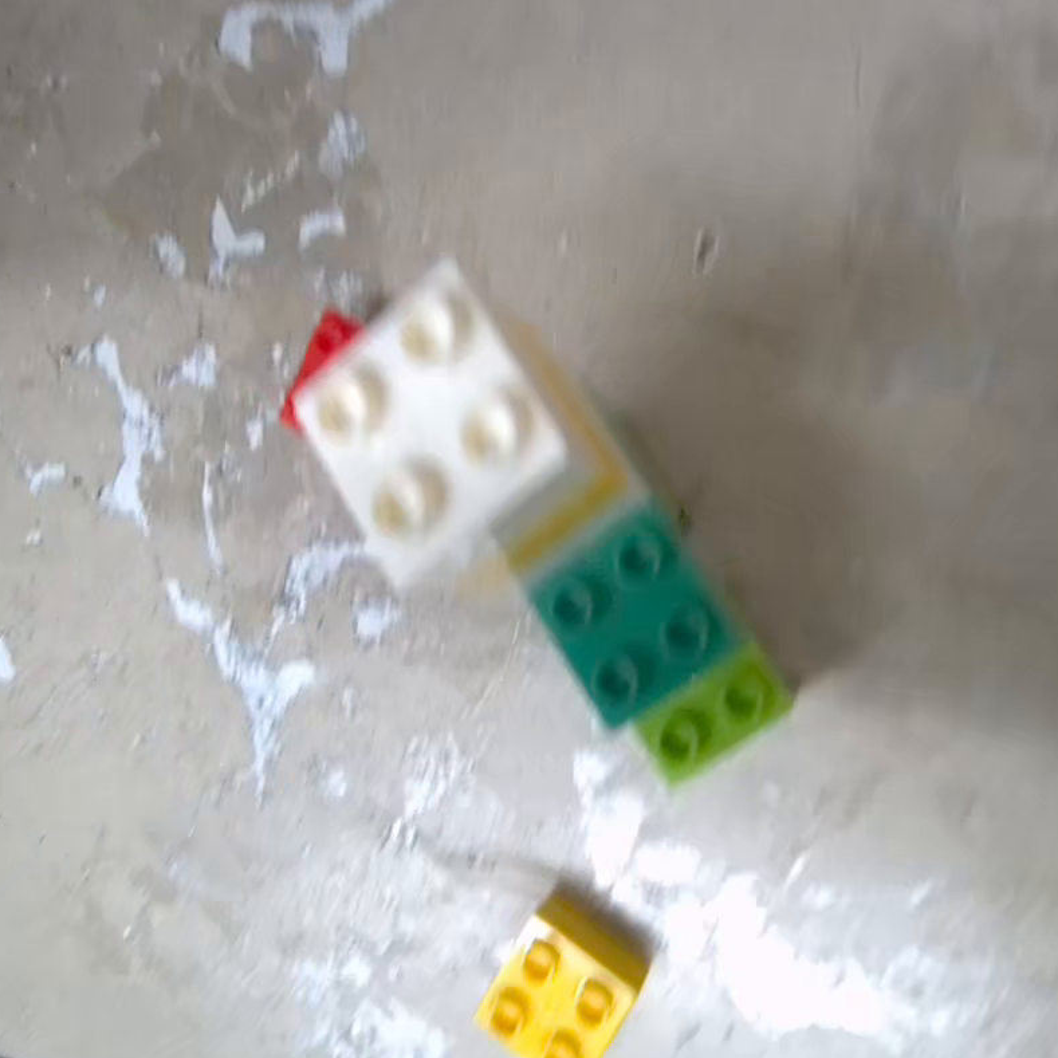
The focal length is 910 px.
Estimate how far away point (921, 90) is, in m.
0.210
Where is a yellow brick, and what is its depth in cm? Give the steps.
Location: (573, 976)
Edge pixels: (519, 1057), (609, 928)
Size in pixels = √((609 - 519)² + (1057 - 928)²) = 157 px
Physical size ≈ 3.8 cm
Distance = focal length · physical size / size in pixels = 910 · 3.8 / 157 = 22.0 cm
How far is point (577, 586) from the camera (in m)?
0.179
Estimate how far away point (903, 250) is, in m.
0.212
